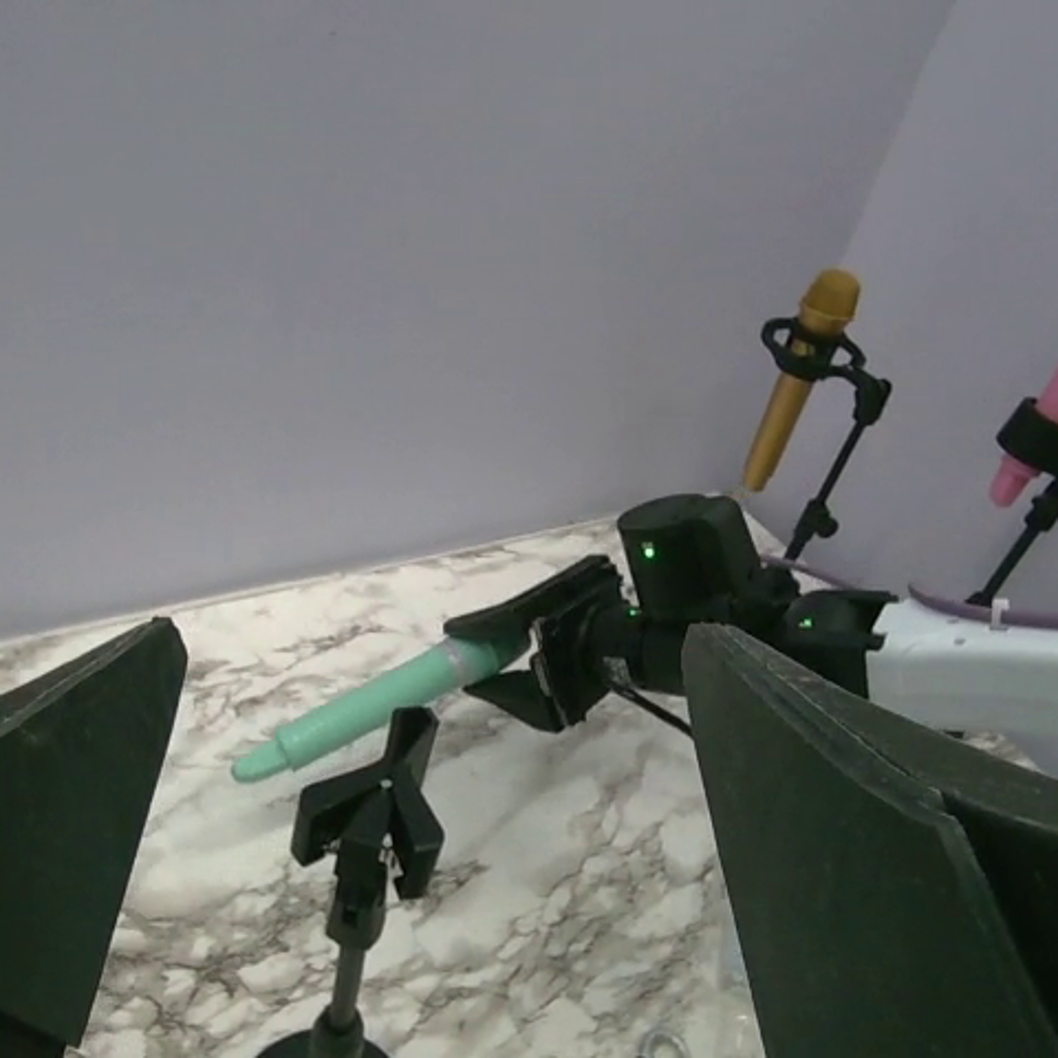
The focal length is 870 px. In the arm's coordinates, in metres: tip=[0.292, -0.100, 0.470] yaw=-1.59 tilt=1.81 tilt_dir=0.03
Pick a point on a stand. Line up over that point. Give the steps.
Stand: at (369, 814)
Going straight down, the gripper lands: below the image
Gap right in the image: about -0.001 m
Gap up in the image: about 0.072 m
Image right, in the arm's axes = (cos(yaw), sin(yaw)) = (cos(-1.59), sin(-1.59)) = (-0.019, -1.000)
Image up, in the arm's axes = (-sin(yaw), cos(yaw)) = (1.000, -0.019)
Move = gap right * image right + gap up * image up = -0.001 * (-0.019, -1.000) + 0.072 * (1.000, -0.019) = (0.072, 0.000) m
Goal = tip + move = (0.292, -0.100) + (0.072, 0.000) = (0.364, -0.100) m
Distance to move = sqrt(0.072^2 + 0.000^2) = 0.072 m
Lined up already (within 0.02 m)? 0.072 >= 0.02, so no
